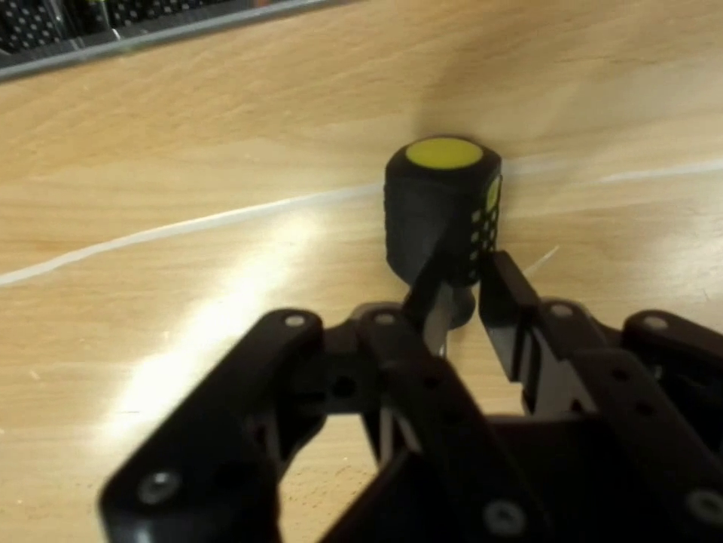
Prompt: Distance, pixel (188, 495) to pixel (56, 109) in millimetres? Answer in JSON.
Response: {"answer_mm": 149}

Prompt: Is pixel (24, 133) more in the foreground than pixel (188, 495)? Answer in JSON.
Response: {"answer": false}

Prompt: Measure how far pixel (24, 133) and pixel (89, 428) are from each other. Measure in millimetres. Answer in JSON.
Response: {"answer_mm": 164}

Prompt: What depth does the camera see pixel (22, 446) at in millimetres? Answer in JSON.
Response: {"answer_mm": 310}

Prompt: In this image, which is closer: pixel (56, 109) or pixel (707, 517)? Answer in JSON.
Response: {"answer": "pixel (707, 517)"}

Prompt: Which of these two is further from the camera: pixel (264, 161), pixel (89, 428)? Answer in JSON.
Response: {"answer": "pixel (89, 428)"}

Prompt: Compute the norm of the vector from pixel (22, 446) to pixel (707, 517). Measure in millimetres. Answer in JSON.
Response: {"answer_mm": 338}

